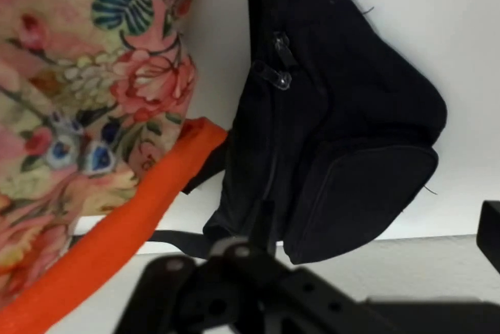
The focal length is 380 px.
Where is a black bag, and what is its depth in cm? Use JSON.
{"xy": [337, 126], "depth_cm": 29.5}
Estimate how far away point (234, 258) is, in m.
0.111
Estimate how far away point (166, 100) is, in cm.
17.9
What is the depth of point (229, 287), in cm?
11.2
